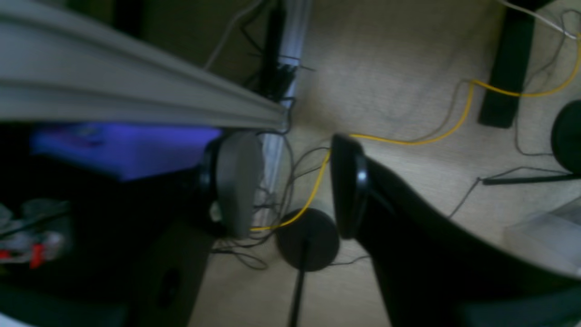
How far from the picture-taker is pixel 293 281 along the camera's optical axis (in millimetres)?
854

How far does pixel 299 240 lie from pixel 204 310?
1.491ft

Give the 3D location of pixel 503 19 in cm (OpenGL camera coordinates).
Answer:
(59.4, 40.2, -68.4)

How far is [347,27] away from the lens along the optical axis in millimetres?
742

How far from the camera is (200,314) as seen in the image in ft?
3.012

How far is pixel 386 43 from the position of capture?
0.734 metres

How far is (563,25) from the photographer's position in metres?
0.667

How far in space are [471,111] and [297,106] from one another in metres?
0.517

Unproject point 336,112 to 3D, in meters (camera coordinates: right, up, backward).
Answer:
(0.143, 0.160, -0.779)

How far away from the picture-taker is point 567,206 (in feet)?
2.365

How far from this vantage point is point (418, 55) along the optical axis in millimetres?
727

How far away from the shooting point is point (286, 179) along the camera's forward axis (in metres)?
0.828

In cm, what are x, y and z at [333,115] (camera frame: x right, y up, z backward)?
(13.5, 15.2, -78.2)

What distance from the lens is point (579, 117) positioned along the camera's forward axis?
687 millimetres

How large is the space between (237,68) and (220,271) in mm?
701

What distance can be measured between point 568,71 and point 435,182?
0.468 metres

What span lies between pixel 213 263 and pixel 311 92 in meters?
0.679

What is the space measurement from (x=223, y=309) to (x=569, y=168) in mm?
1192
